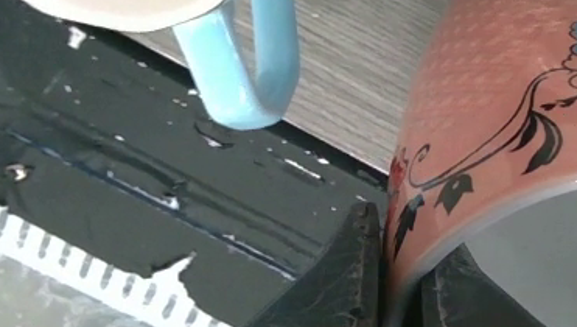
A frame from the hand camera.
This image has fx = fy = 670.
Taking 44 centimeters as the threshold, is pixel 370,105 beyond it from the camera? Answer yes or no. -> No.
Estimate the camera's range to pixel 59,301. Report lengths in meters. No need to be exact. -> Measured from the camera, pixel 59,301 is 0.36 meters away.
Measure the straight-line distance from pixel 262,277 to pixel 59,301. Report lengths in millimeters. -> In the real scene, pixel 262,277 and pixel 59,301 are separated by 108 millimeters, point to point.
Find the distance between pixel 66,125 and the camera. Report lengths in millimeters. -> Measured from the camera, pixel 66,125 is 320 millimeters away.
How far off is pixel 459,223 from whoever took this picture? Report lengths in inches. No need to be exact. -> Measured from the camera, pixel 459,223 is 4 inches away.
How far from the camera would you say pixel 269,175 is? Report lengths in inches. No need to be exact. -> Relative to the camera, pixel 269,175 sits at a depth of 12 inches.
